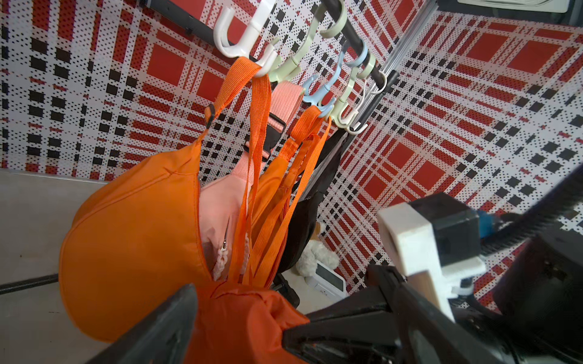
Annotating this image, I draw a line starting at the gripper and ending at the white hook at <240, 49>. Does it head left or right? left
Using clock directions with 12 straight ahead, is the waist bag at <132, 255> nearer 3 o'clock or 9 o'clock for someone in front of the camera facing it? 3 o'clock
